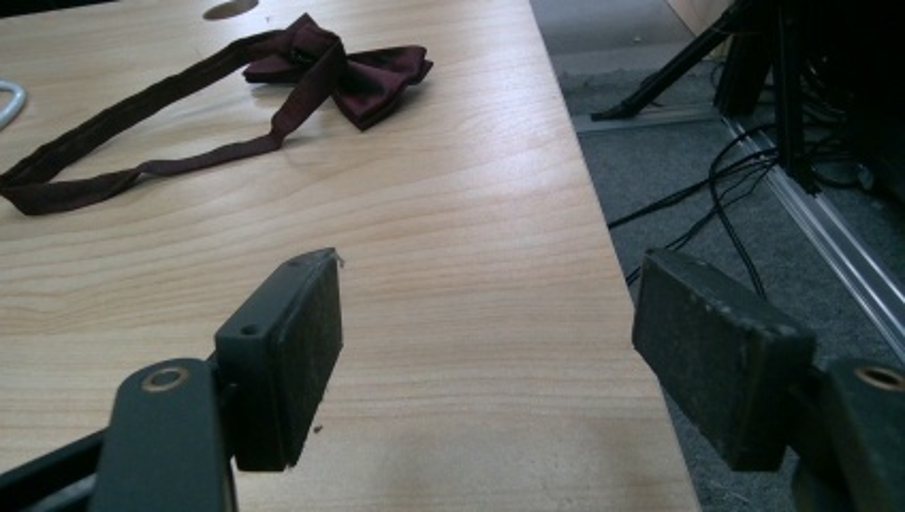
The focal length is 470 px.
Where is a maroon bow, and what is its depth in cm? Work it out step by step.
Pixel: (297, 56)
Edge pixels: (28, 156), (421, 48)
Size in the image = √((421 − 28)² + (156 − 48)²) = 408 px
Physical size ≈ 21.2 cm
Distance = focal length × physical size ÷ size in the image = 470 × 21.2 ÷ 408 = 24.4 cm
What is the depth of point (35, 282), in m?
0.19
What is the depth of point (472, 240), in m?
0.17
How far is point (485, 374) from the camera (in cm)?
13.4
